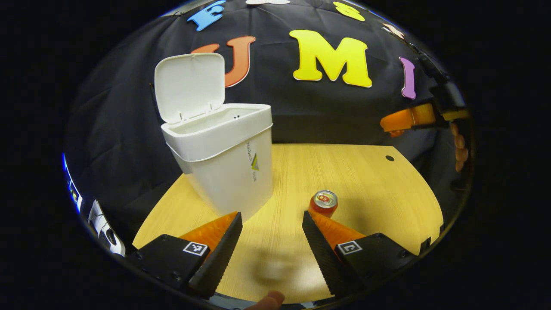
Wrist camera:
lens-to-wooden desk at 366,180 distance - 425 millimeters
camera distance difference the white garbage bin at 228,172 vs point 201,147 - 55 millimeters
the red pop can at 323,203 z distance from camera - 247 millimeters
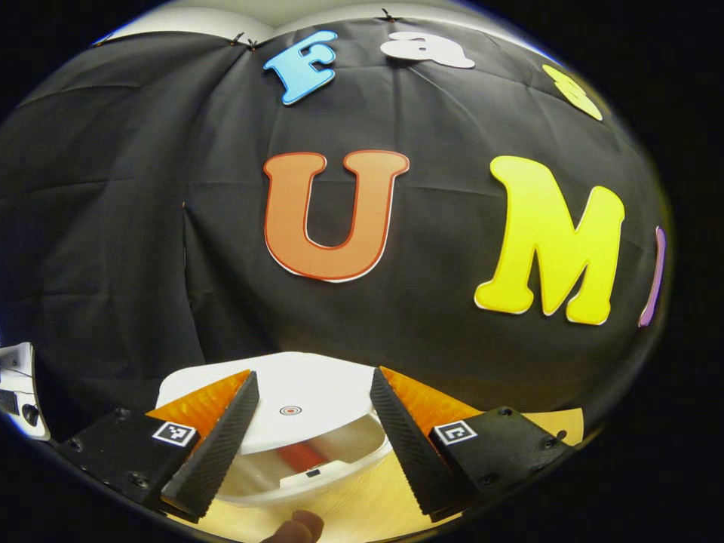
lens-to-point 449,188 distance - 361 millimeters
camera distance difference point 202,350 vs point 280,110 - 173 millimeters
point 306,164 z distance from camera - 432 millimeters
